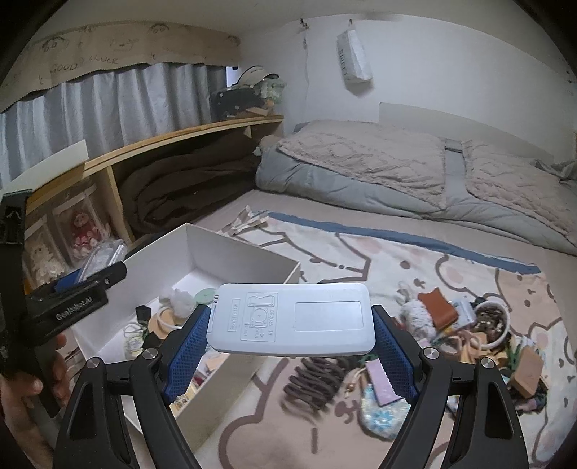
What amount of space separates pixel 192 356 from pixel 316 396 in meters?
0.194

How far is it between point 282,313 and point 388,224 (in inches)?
25.95

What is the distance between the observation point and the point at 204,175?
64.8cm

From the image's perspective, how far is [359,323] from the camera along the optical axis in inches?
3.91

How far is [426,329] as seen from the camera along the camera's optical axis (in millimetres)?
280

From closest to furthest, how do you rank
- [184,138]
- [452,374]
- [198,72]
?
[452,374] → [184,138] → [198,72]

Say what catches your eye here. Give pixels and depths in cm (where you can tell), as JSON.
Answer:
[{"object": "purple card", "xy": [382, 379]}, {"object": "dark coiled hair clip", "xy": [317, 379], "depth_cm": 23.7}, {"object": "patterned blanket", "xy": [397, 260], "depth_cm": 46.3}, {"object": "clear case", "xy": [103, 254]}]

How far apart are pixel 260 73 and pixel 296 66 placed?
0.227 metres

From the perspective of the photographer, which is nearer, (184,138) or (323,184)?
(184,138)

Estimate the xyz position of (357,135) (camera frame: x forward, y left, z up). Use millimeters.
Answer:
(830, -284, 480)

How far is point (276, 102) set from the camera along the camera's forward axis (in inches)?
40.99

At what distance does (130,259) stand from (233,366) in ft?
0.865

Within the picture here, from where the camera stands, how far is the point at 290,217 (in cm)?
66.5

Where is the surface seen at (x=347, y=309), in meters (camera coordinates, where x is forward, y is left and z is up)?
(0.104, -0.028, -0.030)

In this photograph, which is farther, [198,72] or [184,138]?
[198,72]

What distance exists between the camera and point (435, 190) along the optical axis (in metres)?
0.660

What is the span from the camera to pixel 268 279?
0.378 meters

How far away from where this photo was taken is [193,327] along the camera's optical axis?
0.090 meters
